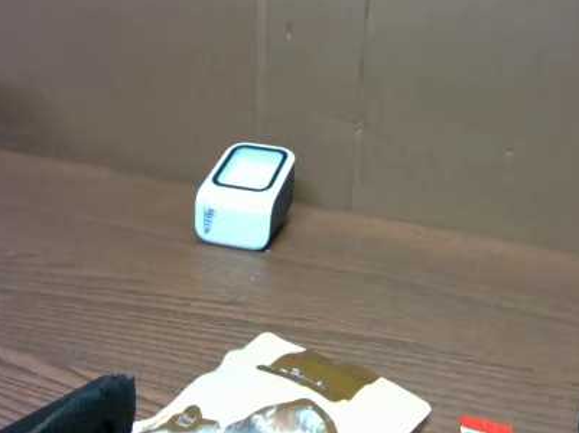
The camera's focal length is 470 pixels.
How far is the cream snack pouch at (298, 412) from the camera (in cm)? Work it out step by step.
Physical size: about 17.7 cm
Edge pixels: (160, 412), (428, 412)
Size in pixels = 428 - 160 = 268 px
Depth = focal length * physical size / size in pixels = 470 * 17.7 / 268 = 31.0 cm
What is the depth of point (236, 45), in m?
0.608
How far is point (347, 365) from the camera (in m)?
0.351
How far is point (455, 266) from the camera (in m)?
0.535
